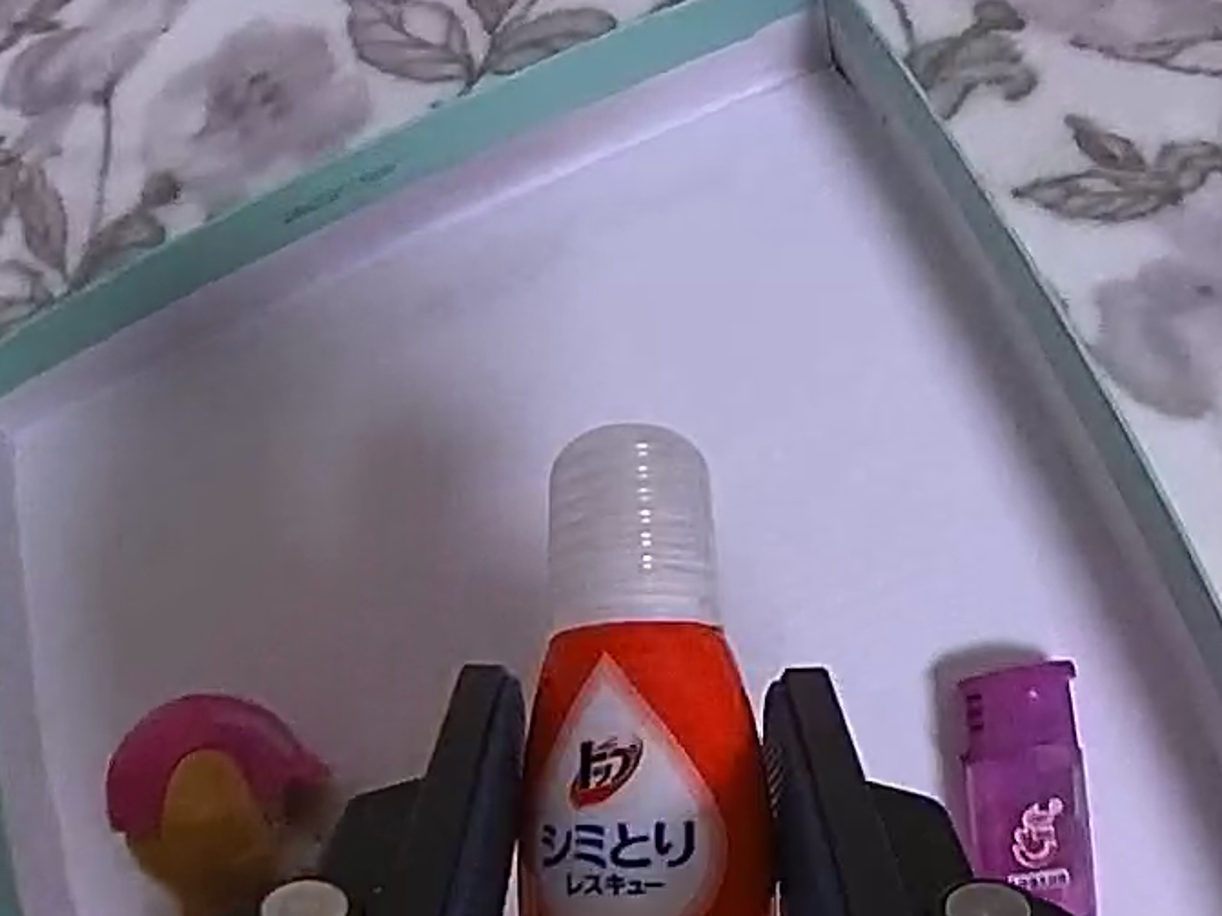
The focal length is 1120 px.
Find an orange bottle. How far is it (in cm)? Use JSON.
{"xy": [645, 818], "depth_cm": 10.3}
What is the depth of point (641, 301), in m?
0.229
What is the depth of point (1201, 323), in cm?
20.1
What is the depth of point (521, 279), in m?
0.238
